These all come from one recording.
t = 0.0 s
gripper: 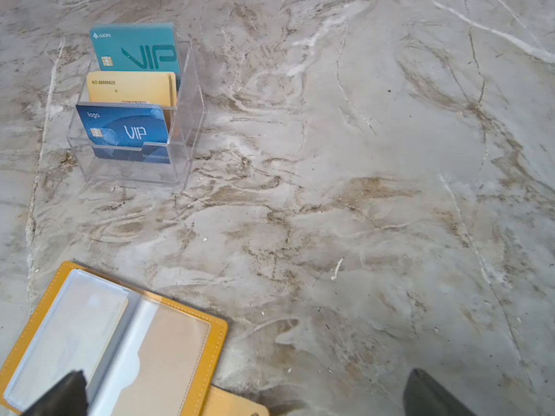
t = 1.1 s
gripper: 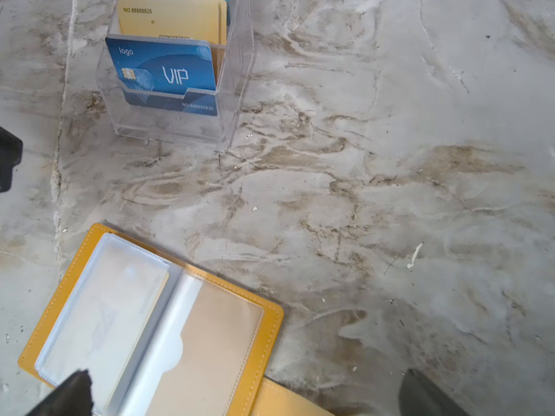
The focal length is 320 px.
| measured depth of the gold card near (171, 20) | 23.5cm |
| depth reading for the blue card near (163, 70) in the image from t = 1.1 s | 23.9cm |
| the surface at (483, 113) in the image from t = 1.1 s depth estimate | 24.9cm |
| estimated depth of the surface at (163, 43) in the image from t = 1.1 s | 22.2cm |
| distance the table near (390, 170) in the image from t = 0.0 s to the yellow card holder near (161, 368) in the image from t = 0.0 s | 23.5cm |
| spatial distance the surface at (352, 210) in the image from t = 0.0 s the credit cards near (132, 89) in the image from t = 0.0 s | 22.1cm |
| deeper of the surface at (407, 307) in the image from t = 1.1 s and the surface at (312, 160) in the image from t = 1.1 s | The surface at (312, 160) in the image from t = 1.1 s |
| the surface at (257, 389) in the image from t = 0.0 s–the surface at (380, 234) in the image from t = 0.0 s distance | 14.1cm |
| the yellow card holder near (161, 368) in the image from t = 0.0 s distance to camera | 22.1cm |
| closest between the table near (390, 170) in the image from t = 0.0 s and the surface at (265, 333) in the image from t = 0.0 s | The surface at (265, 333) in the image from t = 0.0 s |
